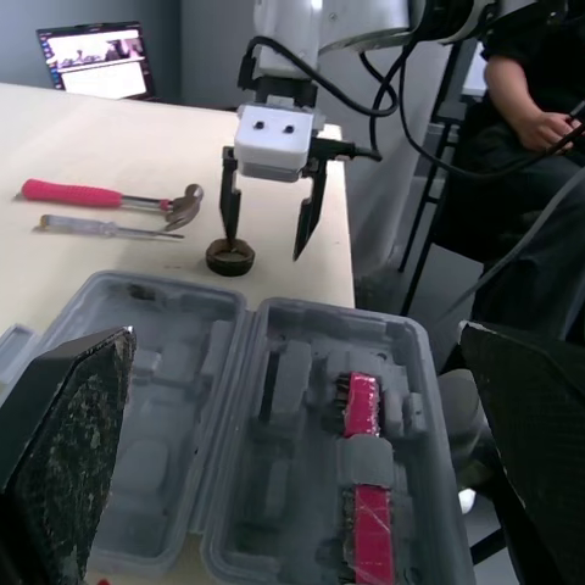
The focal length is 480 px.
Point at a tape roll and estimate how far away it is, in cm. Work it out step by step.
Location: (228, 257)
Opposite edges: (205, 257), (255, 257)
Size in pixels = 255 - 205 = 50 px
Physical size: about 4.1 cm
Distance from the camera = focal length * physical size / size in pixels = 480 * 4.1 / 50 = 39.4 cm
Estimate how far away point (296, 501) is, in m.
0.230
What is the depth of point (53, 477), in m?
0.063
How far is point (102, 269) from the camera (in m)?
0.356
